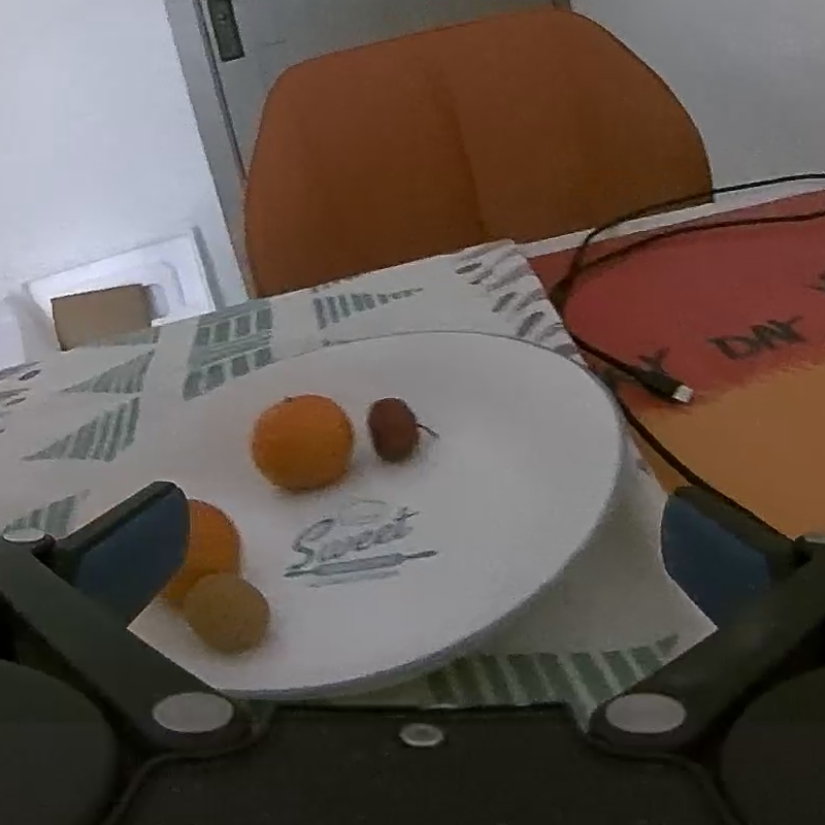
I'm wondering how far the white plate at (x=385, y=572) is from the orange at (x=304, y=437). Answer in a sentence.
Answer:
The segment joining the orange at (x=304, y=437) and the white plate at (x=385, y=572) has a length of 7.2 cm.
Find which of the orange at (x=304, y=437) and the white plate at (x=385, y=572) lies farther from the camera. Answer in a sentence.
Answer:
Given the orange at (x=304, y=437) and the white plate at (x=385, y=572), the farther one from the lens is the orange.
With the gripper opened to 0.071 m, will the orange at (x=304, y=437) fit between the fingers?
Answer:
Yep
